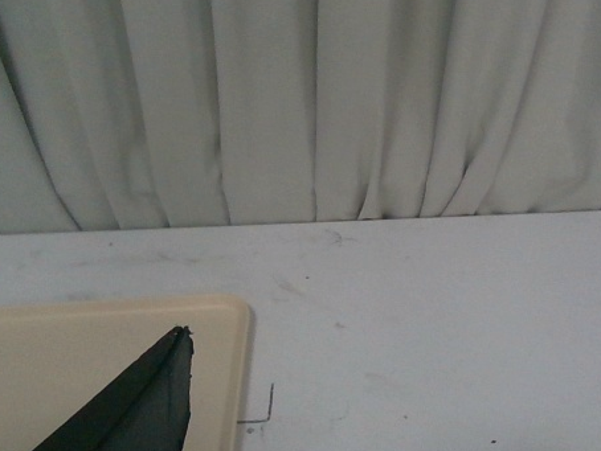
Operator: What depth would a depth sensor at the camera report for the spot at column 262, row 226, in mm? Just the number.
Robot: 619
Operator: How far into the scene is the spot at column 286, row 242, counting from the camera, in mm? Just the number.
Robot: 590
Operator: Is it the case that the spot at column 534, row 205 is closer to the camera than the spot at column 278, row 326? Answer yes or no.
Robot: No
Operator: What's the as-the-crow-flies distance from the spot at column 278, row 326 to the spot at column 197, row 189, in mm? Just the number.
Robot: 192
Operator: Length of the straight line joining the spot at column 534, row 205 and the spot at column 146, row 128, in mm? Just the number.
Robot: 444
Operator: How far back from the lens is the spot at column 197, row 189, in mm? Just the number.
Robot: 587
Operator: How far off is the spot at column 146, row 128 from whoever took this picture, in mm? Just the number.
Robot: 535
